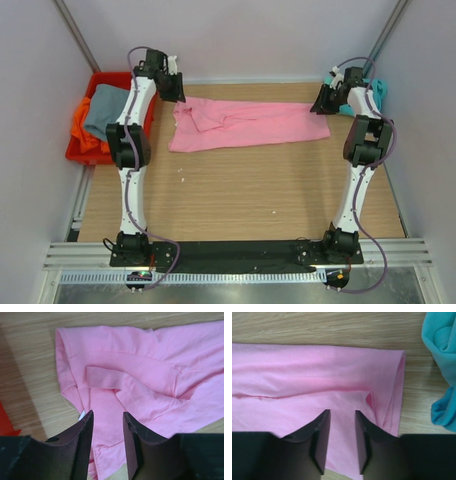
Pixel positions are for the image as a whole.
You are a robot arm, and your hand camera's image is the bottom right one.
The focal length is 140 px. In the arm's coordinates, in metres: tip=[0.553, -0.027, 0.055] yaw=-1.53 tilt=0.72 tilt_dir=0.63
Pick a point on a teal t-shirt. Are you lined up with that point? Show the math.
Teal t-shirt: at (442, 364)
Where the gripper would land if lowered straight down: (353, 403)
Error right in the image ≈ 0.083 m
Error up in the image ≈ 0.054 m
Image right, in the arm's axes = (cos(yaw), sin(yaw)) = (cos(-1.53), sin(-1.53)) = (0.041, -0.999)
Image up, in the arm's axes = (-sin(yaw), cos(yaw)) = (0.999, 0.041)
Move = error right × image right + error up × image up = 0.083 × (0.041, -0.999) + 0.054 × (0.999, 0.041) = (0.057, -0.081) m
New position = tip + move = (0.553, -0.027) + (0.057, -0.081) = (0.610, -0.108) m
Distance to move = √(0.057² + (-0.081)²) = 0.099 m
Lined up (within 0.02 m)? 0.099 ≥ 0.02, so no
